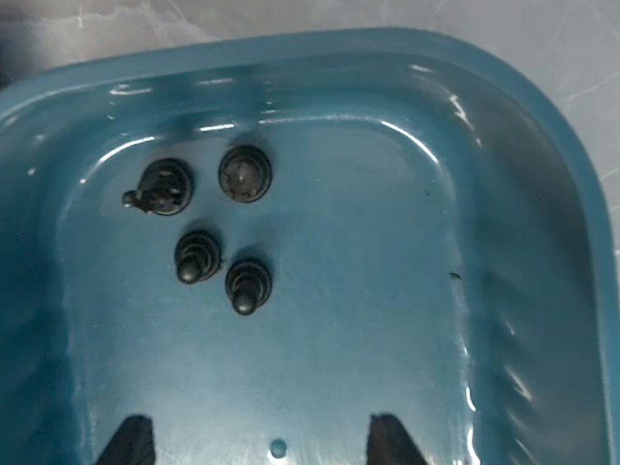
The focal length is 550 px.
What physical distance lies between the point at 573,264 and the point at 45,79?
0.129 meters

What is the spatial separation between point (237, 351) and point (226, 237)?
0.037 meters

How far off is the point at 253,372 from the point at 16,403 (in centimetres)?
7.4

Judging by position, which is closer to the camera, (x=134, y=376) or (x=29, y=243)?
(x=29, y=243)

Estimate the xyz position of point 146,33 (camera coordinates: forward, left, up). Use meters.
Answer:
(0.178, 0.057, 0.064)

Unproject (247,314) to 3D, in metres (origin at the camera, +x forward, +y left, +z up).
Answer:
(0.194, 0.023, -0.024)

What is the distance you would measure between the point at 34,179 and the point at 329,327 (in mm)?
105

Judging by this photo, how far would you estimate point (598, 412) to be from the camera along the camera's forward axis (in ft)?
0.468

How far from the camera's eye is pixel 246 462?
0.670ft

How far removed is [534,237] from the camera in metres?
0.156

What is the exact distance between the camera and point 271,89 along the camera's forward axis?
152 millimetres

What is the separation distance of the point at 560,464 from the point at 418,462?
97 mm

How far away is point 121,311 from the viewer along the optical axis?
0.191 m

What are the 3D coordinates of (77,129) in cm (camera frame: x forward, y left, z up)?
(15.2, 6.8, 2.8)

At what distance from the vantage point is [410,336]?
19.9cm

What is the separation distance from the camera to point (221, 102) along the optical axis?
161mm

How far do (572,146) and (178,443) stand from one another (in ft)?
0.503

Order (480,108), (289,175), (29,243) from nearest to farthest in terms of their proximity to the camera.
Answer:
1. (480,108)
2. (29,243)
3. (289,175)

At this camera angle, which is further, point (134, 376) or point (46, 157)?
point (134, 376)

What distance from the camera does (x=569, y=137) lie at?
0.127 meters

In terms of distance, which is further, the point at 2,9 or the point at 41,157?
the point at 2,9

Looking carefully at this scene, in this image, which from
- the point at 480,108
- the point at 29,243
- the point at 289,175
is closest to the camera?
the point at 480,108

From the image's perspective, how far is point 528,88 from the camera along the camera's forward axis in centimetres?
12.4
